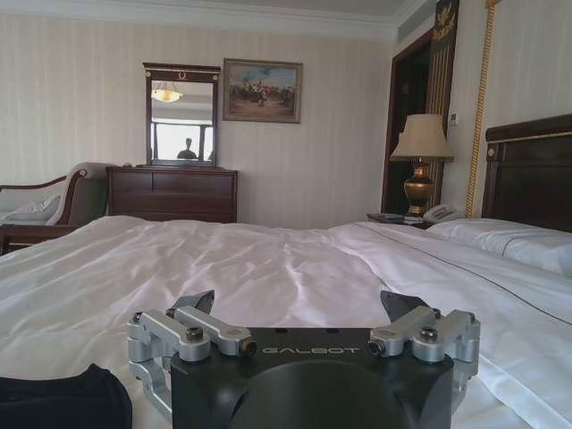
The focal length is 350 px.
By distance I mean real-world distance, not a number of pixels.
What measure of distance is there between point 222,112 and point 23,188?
6.766 feet

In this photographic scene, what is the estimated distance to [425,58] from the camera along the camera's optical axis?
318.2 cm

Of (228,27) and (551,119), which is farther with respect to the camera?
(228,27)

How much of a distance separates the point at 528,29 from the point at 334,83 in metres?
1.968

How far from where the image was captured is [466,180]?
230.4 cm

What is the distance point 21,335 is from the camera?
1.838 ft

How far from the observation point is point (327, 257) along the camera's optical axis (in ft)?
3.812

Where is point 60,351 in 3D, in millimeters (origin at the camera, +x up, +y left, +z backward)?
(-198, 326, -510)

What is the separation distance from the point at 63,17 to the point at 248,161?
2.189m

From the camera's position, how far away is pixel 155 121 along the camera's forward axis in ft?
11.282

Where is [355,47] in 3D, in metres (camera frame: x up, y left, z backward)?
(1.745, -0.756, -3.572)

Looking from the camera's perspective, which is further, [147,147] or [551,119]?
[147,147]

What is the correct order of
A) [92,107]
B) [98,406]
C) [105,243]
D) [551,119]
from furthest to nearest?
[92,107] → [551,119] → [105,243] → [98,406]

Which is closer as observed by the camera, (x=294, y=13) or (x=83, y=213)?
(x=83, y=213)

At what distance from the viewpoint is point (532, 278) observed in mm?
736

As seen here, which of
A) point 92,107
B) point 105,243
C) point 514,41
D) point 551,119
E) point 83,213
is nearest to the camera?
point 105,243

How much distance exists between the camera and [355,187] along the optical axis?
3.763 m

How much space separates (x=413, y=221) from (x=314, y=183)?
157.5 centimetres

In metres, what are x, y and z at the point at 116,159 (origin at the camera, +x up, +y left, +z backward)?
(0.579, 1.653, -3.483)

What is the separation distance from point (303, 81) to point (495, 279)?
3210 millimetres

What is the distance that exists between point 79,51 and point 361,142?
2926mm

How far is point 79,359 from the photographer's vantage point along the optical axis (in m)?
0.493

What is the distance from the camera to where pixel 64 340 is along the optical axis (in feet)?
1.775
